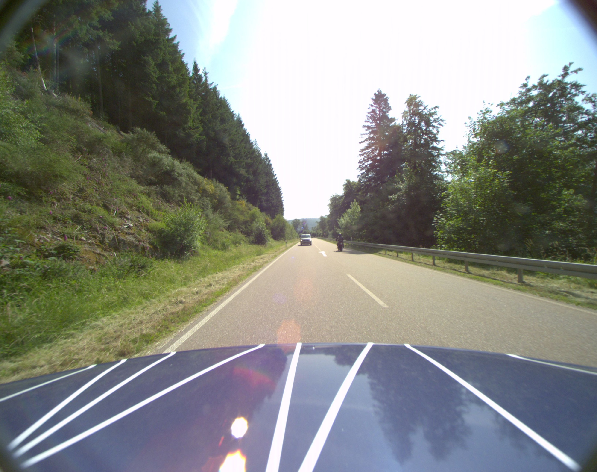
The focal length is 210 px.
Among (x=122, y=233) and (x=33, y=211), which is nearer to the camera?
(x=33, y=211)

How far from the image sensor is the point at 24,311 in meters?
3.48

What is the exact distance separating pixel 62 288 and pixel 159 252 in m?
5.22

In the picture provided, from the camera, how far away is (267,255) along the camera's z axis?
19.2m

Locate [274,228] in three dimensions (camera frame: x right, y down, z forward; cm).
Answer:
(-556, -224, 4716)

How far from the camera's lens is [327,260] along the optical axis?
46.3 feet

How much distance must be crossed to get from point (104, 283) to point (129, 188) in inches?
390

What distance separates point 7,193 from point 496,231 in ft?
70.1

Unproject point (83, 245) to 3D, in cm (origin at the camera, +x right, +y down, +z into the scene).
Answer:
(-816, 26, 792)

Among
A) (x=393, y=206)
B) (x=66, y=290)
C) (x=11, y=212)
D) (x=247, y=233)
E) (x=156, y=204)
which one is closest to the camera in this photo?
(x=66, y=290)

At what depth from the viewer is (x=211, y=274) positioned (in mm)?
9416

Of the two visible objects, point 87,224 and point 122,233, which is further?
point 122,233

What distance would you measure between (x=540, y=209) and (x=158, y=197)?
26.0 m

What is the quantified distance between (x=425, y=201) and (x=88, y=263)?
25.0 meters

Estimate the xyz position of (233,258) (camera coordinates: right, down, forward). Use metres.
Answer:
(-4.37, 1.30, 13.80)

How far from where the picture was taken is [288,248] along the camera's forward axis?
28.4 m

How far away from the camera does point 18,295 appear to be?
4306mm

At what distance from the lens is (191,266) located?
10852mm

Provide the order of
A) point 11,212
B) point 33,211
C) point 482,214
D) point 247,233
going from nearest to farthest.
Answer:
point 11,212
point 33,211
point 482,214
point 247,233

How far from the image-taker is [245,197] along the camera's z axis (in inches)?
2245

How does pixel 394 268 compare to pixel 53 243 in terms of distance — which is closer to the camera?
pixel 53 243

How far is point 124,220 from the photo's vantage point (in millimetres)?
11010

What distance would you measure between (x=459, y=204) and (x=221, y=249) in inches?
664
